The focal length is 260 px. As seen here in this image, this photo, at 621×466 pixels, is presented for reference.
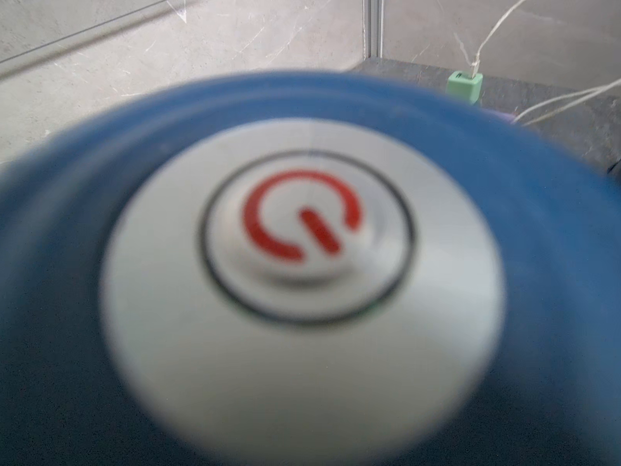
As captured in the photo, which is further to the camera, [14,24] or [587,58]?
[587,58]

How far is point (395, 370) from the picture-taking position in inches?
3.85

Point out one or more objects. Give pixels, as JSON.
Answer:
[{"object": "green adapter", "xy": [464, 85]}, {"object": "blue grinder", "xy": [32, 322]}]

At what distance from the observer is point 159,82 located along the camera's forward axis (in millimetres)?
429

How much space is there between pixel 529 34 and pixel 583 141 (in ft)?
0.832

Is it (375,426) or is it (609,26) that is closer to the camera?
(375,426)

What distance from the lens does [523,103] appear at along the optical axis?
1.413ft

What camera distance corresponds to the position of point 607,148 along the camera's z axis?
1.131 feet

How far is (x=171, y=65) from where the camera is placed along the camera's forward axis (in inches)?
16.90

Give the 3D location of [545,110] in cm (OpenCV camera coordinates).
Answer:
(36.5, -17.9, 41.1)

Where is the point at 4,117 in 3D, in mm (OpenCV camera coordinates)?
(-412, -145, 330)

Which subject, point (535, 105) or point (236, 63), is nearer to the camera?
point (535, 105)

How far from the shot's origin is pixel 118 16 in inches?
14.17

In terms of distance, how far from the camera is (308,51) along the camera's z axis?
591 millimetres

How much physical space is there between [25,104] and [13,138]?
0.049 meters

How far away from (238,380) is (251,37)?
1.904 ft

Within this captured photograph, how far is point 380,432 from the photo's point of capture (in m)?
0.084

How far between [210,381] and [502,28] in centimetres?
70.7
